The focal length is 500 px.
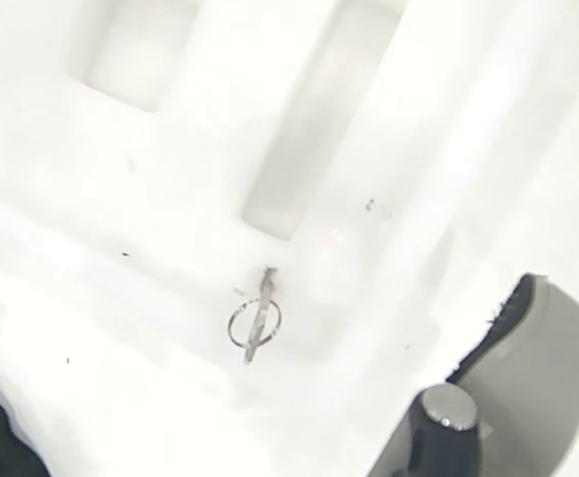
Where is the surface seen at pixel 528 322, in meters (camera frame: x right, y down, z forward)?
(0.040, 0.014, 0.092)

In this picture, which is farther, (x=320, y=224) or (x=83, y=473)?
(x=83, y=473)

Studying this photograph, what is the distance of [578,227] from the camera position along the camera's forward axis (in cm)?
22.0

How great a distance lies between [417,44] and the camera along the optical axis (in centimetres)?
19.2

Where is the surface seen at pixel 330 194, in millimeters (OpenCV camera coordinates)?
(14, -17, 197)

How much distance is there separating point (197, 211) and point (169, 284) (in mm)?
32

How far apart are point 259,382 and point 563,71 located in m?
0.183

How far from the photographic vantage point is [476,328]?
0.227 metres

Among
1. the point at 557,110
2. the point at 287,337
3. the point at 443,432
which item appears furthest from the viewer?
the point at 557,110

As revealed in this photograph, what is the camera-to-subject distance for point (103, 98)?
0.663 feet

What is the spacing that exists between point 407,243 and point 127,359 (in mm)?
147

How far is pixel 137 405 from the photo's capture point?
0.802 ft

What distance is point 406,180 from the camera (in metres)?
0.194

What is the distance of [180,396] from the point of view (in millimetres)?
242

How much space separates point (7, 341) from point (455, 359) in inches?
8.85

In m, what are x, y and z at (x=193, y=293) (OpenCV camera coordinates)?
(-0.040, 0.022, 0.202)

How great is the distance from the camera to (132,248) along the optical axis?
0.203 meters

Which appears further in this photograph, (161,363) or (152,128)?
(161,363)

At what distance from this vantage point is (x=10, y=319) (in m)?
0.248

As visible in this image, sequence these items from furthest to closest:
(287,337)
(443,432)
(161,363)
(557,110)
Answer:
(161,363) > (557,110) > (287,337) > (443,432)

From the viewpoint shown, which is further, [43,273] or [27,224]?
[43,273]

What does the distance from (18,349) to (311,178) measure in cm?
18.2

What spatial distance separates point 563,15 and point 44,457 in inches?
12.69
